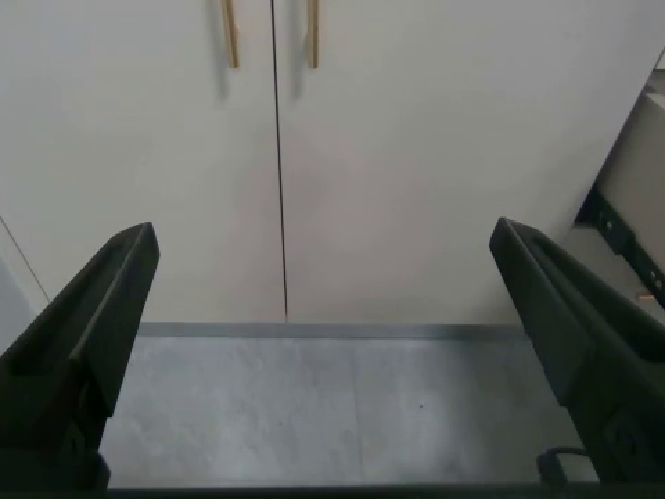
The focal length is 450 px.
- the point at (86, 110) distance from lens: 20.2 inches
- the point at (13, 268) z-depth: 26.7 inches
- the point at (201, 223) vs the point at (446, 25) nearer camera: the point at (446, 25)
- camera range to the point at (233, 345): 35.7 inches
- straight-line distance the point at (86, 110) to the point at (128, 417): 21.6 inches
